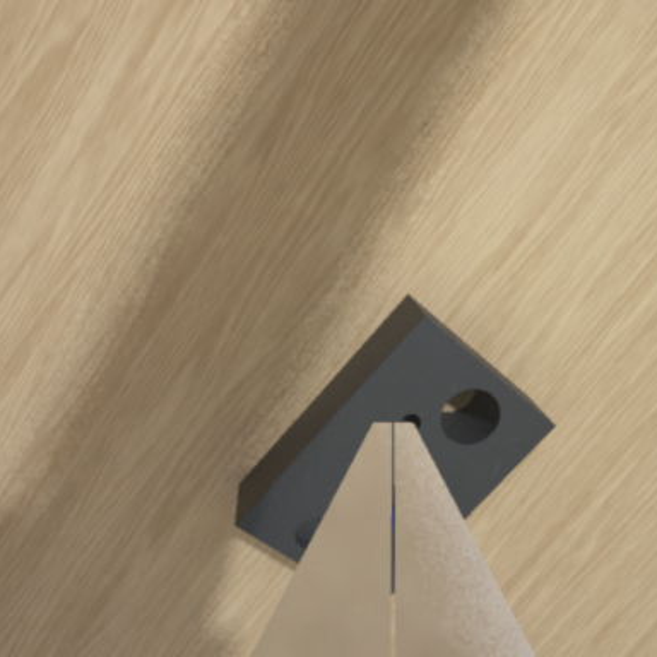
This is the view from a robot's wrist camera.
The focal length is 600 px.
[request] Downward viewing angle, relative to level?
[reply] 71 deg
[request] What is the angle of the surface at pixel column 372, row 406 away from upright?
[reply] 90 deg
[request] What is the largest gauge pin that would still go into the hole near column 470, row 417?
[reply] 3.0cm
